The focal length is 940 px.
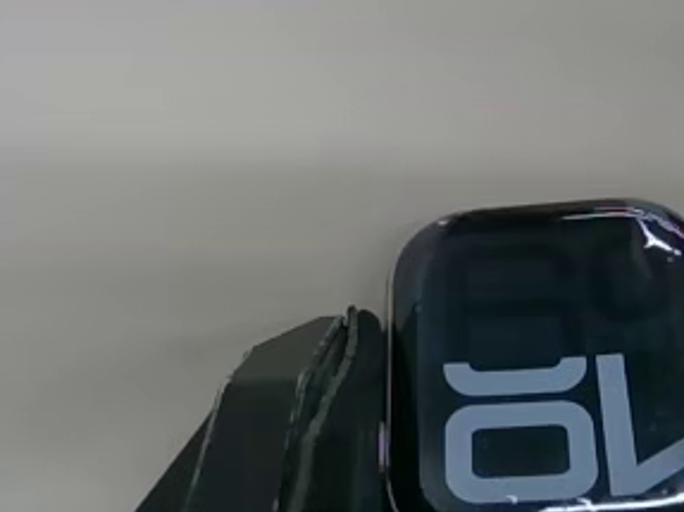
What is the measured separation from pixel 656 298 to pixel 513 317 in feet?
0.047

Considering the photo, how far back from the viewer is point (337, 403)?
0.078m

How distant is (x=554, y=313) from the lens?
0.092 m

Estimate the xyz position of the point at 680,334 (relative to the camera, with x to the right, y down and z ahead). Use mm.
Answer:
(33, 8, 88)

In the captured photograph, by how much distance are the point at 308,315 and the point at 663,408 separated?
46 mm

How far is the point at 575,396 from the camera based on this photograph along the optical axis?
0.286ft

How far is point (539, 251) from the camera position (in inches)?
3.78

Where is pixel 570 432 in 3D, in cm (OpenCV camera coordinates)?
(2.1, 1.7, 8.6)

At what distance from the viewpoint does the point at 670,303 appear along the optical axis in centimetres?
9.0

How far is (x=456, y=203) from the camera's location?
4.74 inches

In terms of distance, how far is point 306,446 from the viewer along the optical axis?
0.230 ft

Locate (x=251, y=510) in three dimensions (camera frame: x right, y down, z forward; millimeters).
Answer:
(-6, 17, 64)

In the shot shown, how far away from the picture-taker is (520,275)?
0.095 meters

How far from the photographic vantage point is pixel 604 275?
93 millimetres
